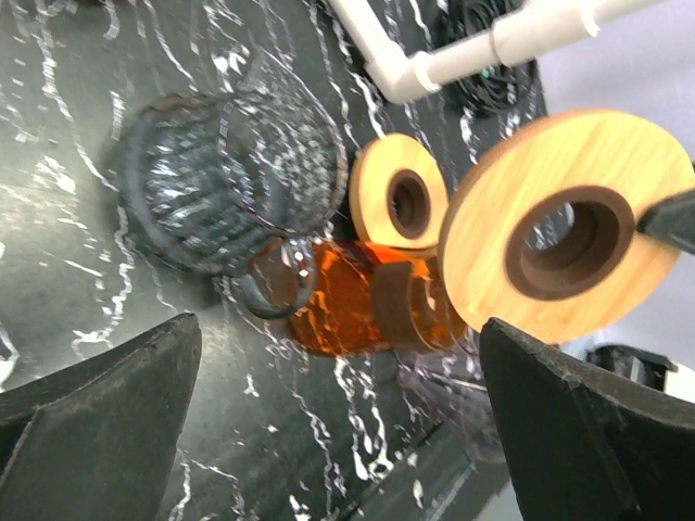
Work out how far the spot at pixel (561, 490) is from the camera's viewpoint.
0.093m.

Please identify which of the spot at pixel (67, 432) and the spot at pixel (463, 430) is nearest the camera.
The spot at pixel (67, 432).

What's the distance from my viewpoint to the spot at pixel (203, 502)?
0.281m.

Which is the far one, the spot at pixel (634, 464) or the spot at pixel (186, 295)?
The spot at pixel (186, 295).

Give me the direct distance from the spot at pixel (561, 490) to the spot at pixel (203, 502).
0.250m.

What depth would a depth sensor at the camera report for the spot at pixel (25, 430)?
0.067m.

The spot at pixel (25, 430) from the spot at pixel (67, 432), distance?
0.011m.

